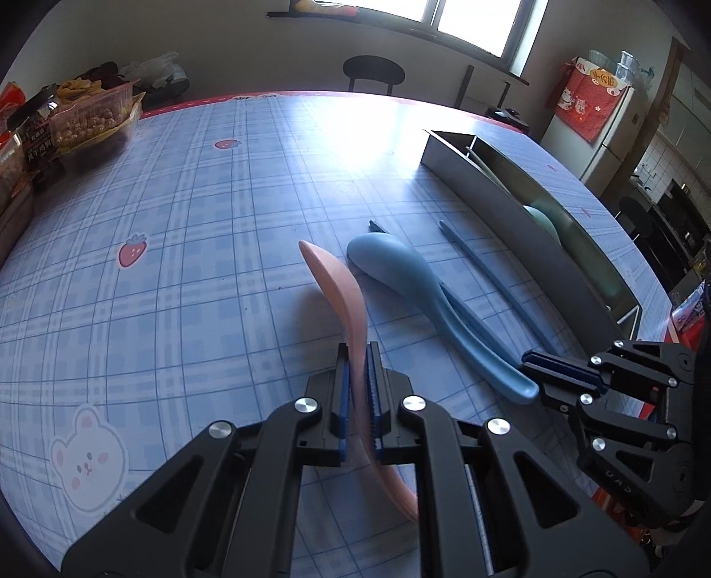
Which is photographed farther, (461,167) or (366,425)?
(461,167)

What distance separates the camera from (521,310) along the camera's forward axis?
17.0 centimetres

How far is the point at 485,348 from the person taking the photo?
0.458ft

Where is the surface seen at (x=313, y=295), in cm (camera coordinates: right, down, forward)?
(-2.3, 0.6, 15.0)

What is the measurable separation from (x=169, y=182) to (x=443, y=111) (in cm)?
52.8

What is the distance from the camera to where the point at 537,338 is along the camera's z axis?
16.1cm

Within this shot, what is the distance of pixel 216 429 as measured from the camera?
6.3 centimetres

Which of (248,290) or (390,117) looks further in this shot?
(390,117)

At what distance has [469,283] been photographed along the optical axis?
179 millimetres

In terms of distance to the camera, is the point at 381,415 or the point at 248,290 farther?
the point at 248,290

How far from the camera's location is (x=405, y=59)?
95.0 cm

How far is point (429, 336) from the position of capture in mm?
148

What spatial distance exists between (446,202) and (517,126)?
4.274 ft

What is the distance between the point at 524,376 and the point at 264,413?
135 mm

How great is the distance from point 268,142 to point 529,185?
28.6 cm

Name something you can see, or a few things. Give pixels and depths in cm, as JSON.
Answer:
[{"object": "blue spoon", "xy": [413, 285], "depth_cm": 14.9}, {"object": "pink spoon", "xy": [338, 289], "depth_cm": 11.7}, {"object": "bench", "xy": [187, 249], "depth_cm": 15.2}]

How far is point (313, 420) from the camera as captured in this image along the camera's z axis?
0.244 feet

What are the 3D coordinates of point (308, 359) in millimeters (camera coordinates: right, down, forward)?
(-23, 36, 128)
